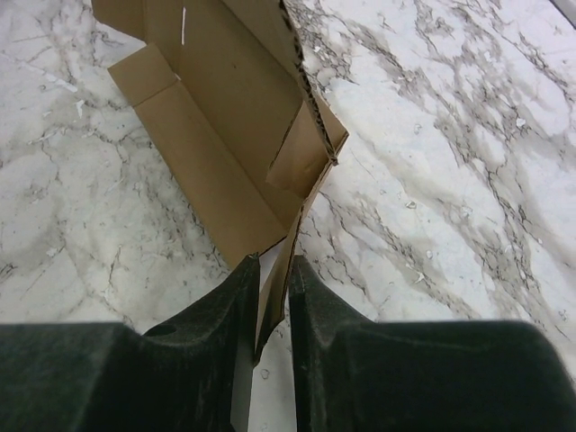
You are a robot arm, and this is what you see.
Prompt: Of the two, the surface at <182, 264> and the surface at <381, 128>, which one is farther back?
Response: The surface at <381, 128>.

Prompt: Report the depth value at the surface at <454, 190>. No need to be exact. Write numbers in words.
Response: Eleven inches.

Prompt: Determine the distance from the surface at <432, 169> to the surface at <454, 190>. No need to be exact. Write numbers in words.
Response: One inch.

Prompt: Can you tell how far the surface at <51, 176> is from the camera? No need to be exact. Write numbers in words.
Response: Ten inches.

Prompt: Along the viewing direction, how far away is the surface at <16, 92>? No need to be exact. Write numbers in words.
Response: Twelve inches.

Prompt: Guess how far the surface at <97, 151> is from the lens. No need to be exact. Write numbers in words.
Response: Eleven inches.

